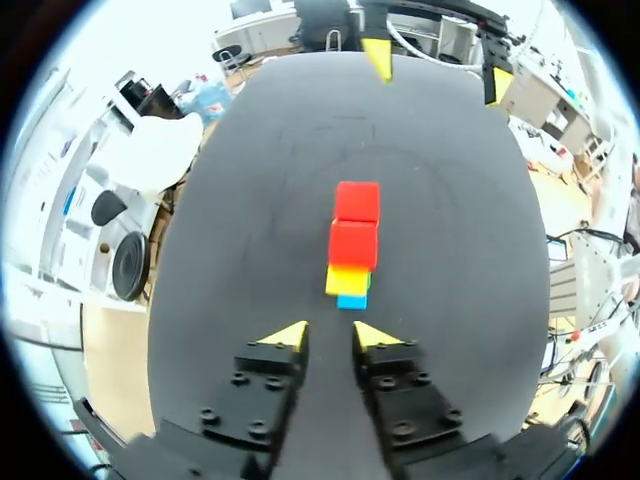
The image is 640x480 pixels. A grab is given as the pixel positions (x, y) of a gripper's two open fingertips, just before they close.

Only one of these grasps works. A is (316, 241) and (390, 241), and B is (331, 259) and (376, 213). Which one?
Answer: A

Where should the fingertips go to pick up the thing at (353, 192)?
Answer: [[321, 232], [387, 238]]

